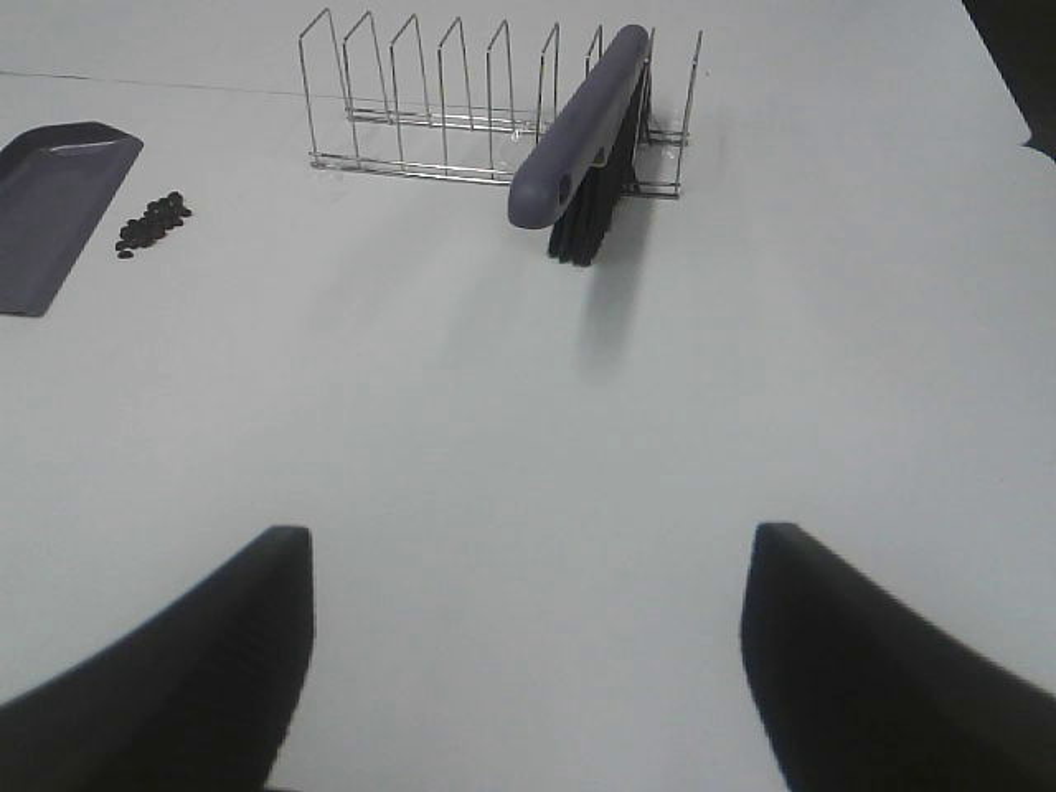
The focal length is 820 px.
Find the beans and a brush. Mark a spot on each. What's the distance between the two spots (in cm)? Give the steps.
Beans: at (150, 225), depth ~ 59.8 cm
Brush: at (578, 141), depth ~ 45.8 cm
Difference across the image ~ 30.0 cm
Depth difference = 59.8 - 45.8 = 14.0 cm
Total distance = sqrt(difference across the image**2 + depth difference**2) = sqrt(30.0**2 + 14.0**2) = 33.1 cm
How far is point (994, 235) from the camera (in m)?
0.607
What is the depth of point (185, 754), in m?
0.078
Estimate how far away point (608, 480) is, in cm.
44.8
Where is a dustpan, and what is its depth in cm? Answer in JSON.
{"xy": [60, 205], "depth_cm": 61.3}
